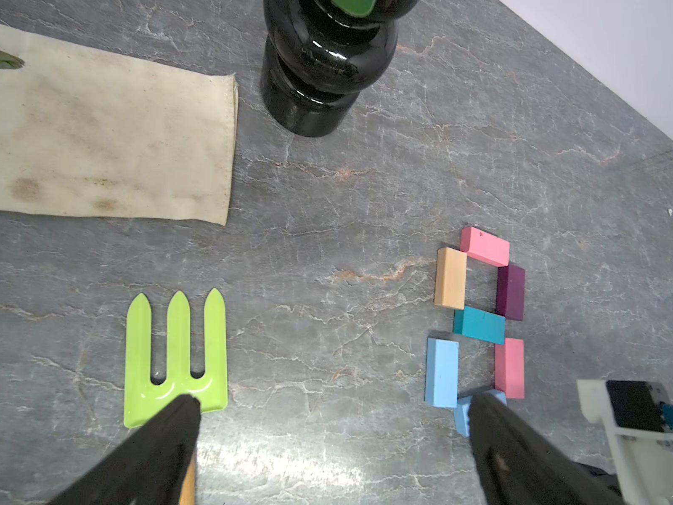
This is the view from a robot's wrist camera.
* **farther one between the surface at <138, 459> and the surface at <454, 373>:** The surface at <454, 373>.
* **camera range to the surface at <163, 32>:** 246 mm.
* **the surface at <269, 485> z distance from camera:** 231 mm.
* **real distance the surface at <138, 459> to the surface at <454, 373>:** 292 mm.
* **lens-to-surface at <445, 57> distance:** 375 mm.
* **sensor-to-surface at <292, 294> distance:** 258 mm.
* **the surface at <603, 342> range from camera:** 415 mm.
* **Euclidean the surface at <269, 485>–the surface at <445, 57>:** 485 mm.
